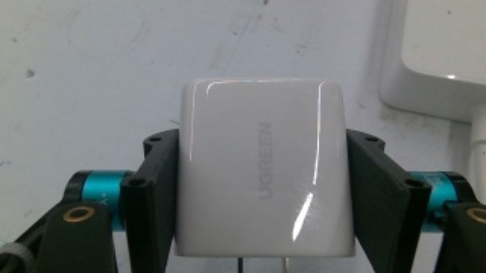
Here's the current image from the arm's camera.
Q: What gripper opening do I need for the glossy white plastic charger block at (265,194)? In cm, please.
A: approx. 3.9 centimeters
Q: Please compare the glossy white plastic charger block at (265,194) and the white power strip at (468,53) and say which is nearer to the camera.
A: the glossy white plastic charger block
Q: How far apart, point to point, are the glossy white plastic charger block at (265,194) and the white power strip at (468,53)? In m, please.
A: approx. 0.122 meters
